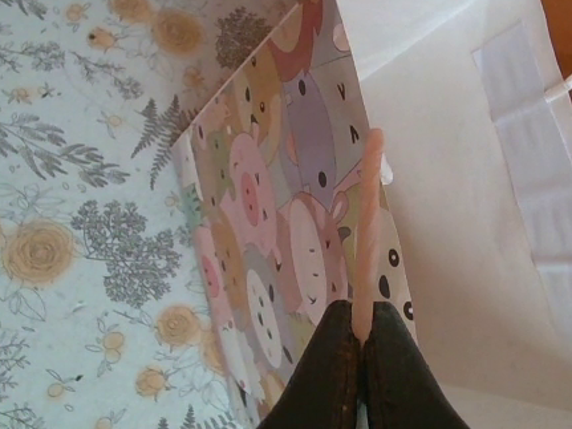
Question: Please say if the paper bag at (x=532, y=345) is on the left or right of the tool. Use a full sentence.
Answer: To line up with the paper bag at (x=532, y=345), the gripper must shift right.

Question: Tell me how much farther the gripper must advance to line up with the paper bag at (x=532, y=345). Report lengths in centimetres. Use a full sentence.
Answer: To be level with the paper bag at (x=532, y=345), the gripper must still advance 10.2 cm.

